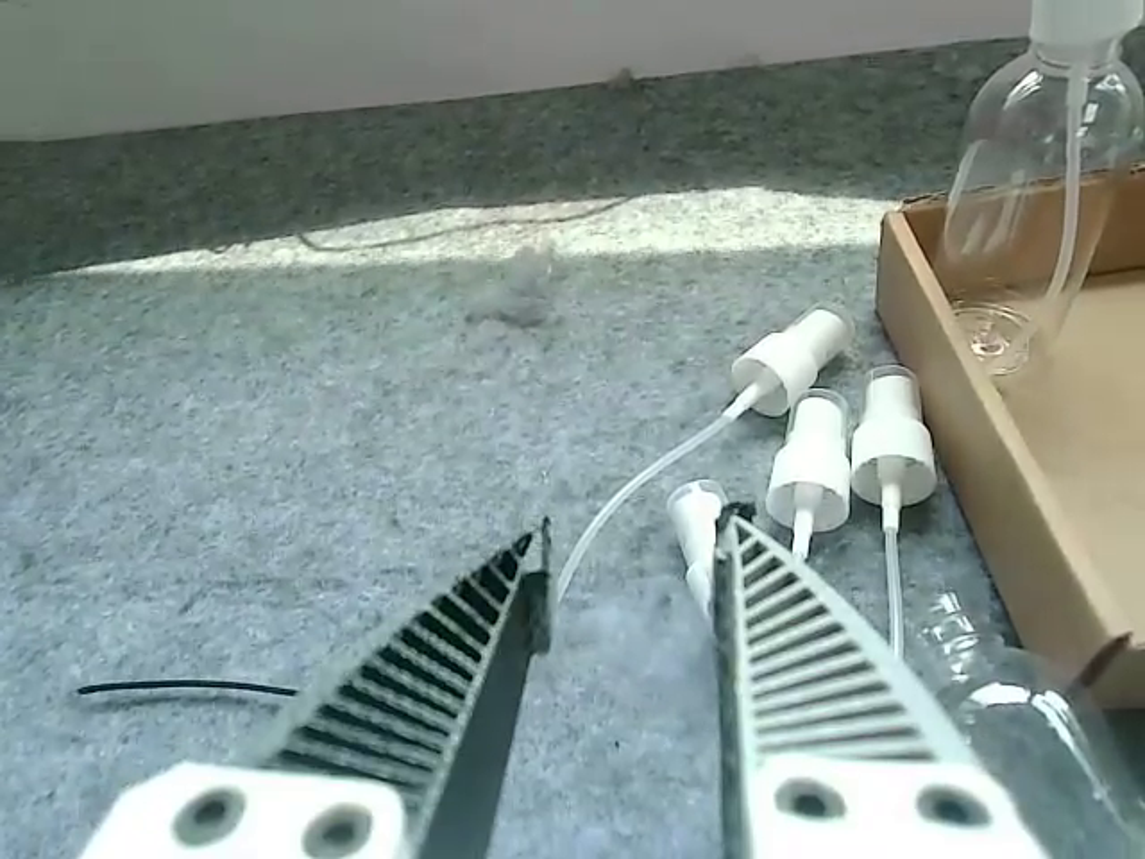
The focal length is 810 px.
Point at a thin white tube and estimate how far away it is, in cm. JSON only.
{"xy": [754, 392], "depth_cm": 25.8}
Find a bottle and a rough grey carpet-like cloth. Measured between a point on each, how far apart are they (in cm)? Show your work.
Bottle: at (1060, 115), depth ≈ 19.9 cm
Rough grey carpet-like cloth: at (279, 421), depth ≈ 29.8 cm
Difference across the image ≈ 24.0 cm
Depth difference = 29.8 − 19.9 = 9.9 cm
Straight-line distance = √(difference across the image² + depth difference²) = √(24.0² + 9.9²) = 26.0 cm
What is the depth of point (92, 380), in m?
0.329
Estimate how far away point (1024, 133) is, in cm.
20.3
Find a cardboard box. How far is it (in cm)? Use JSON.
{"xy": [1056, 437], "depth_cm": 24.2}
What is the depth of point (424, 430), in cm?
28.5
